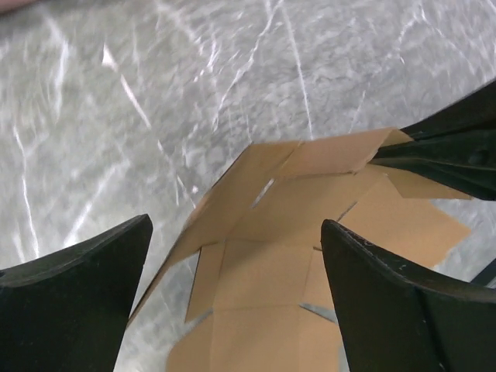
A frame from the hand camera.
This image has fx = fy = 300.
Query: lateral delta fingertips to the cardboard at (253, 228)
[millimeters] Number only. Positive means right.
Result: +11
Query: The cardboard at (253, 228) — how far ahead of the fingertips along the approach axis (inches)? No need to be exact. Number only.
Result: 3
